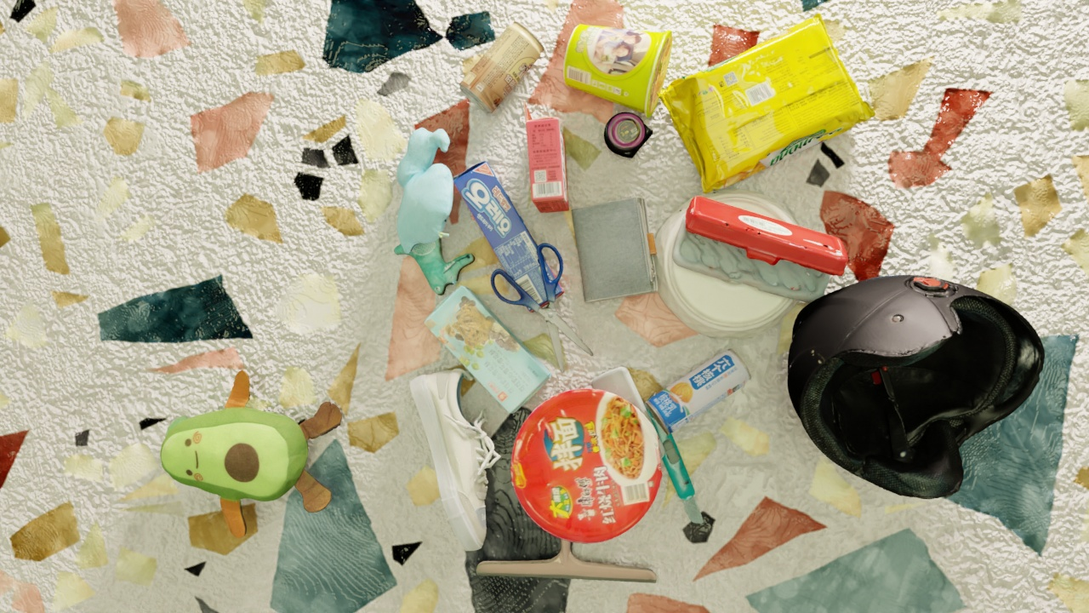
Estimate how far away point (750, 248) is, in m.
0.936
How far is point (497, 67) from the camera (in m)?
1.023
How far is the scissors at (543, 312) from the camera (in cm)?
101.5
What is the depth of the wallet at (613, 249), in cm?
105.3
